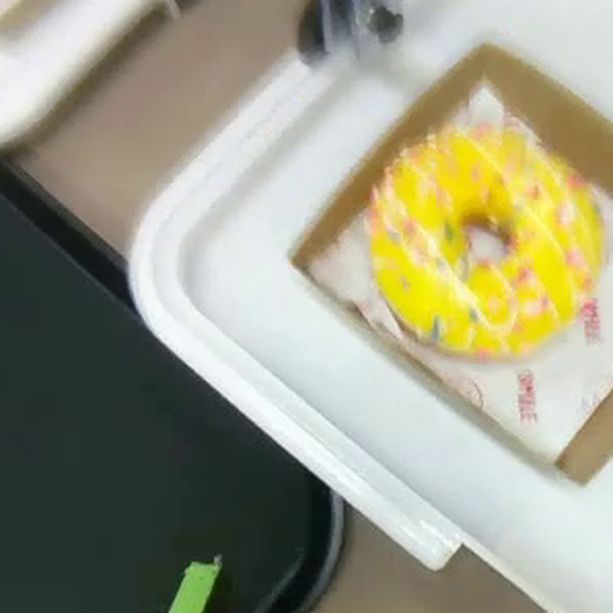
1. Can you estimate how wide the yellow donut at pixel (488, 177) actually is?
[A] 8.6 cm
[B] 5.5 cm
A
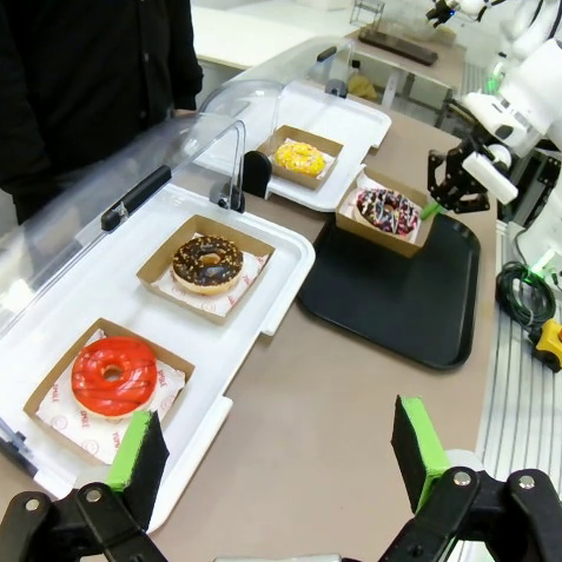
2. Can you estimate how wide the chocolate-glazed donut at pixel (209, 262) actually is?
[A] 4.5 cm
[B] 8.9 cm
B
